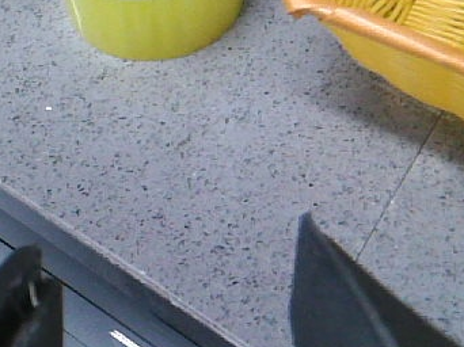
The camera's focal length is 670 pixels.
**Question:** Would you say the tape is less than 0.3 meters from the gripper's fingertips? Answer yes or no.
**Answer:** Yes.

